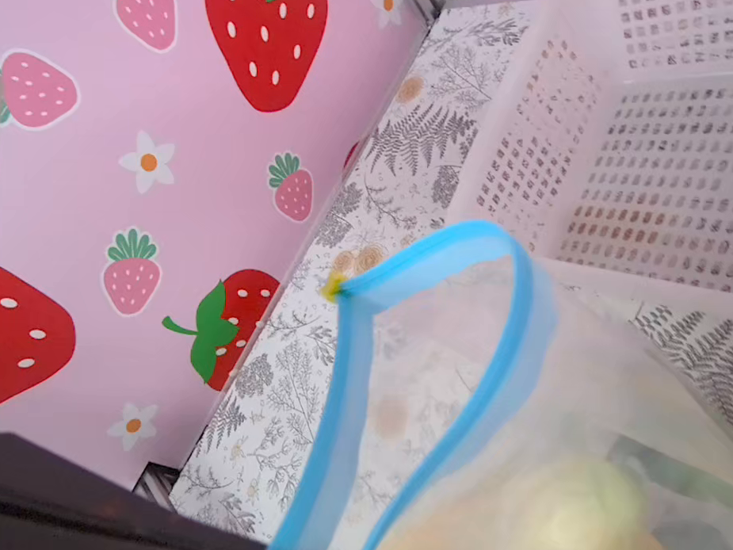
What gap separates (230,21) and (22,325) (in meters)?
0.397

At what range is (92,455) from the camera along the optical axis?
0.643 meters

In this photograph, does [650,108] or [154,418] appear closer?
[650,108]

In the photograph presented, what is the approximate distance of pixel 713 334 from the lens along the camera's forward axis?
0.379m

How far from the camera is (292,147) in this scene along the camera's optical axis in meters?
0.723

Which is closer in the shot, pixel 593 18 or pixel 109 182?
pixel 593 18

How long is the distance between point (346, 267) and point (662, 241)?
334 mm

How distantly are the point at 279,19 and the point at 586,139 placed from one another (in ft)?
1.301

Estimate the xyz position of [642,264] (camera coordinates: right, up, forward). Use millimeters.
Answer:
(214, 7, 424)

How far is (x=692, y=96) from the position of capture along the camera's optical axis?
1.519 feet

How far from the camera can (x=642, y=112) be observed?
1.593 ft

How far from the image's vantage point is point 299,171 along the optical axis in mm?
738

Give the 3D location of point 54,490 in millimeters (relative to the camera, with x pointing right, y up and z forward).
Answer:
(-59, -38, 98)

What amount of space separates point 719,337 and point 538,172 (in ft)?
0.597

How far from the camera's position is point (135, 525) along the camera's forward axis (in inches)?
3.80

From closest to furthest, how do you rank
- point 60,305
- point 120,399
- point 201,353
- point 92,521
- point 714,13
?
point 92,521 → point 714,13 → point 60,305 → point 120,399 → point 201,353

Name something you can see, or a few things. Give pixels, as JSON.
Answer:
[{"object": "white mesh basket", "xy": [519, 159]}, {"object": "light-blue zipper", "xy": [526, 322]}]

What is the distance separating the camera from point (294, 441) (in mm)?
569
